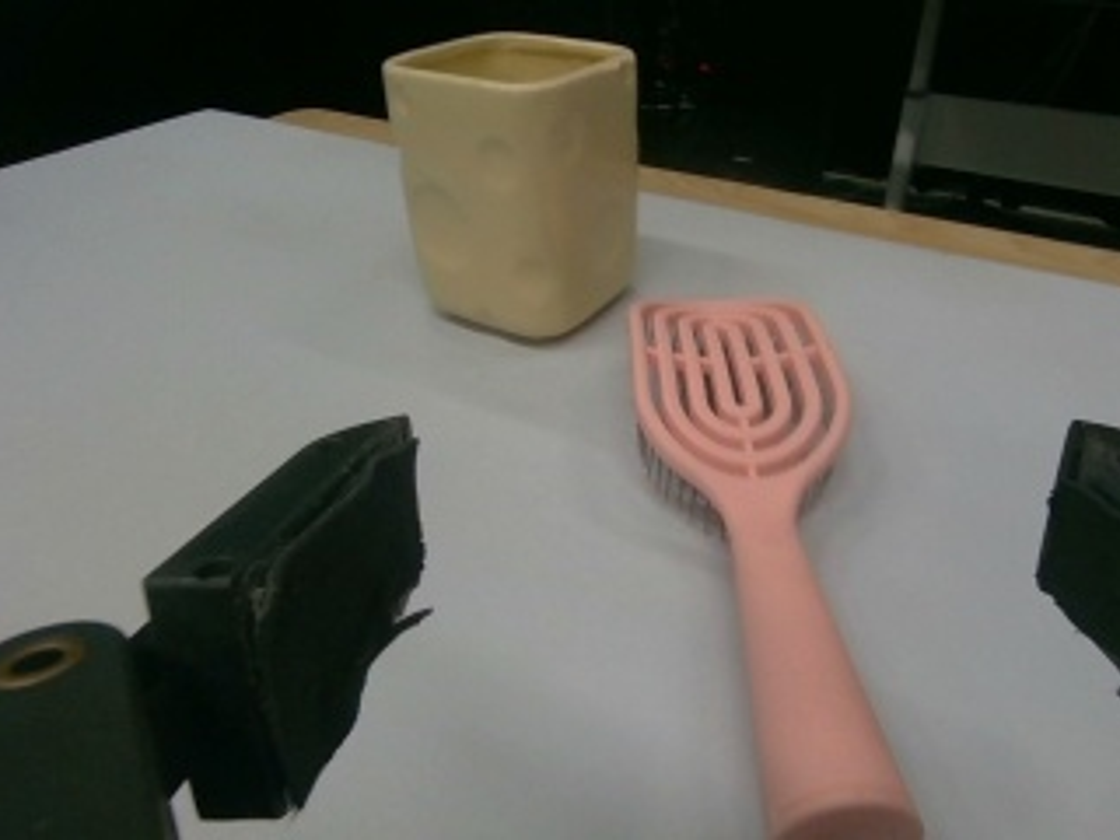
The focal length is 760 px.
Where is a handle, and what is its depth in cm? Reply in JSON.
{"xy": [838, 796], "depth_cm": 14.3}
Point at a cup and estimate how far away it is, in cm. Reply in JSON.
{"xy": [512, 103], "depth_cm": 27.2}
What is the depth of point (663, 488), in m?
0.264
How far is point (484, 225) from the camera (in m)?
0.306
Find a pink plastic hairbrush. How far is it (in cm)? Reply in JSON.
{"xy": [740, 379], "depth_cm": 26.5}
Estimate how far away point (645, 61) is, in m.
1.684
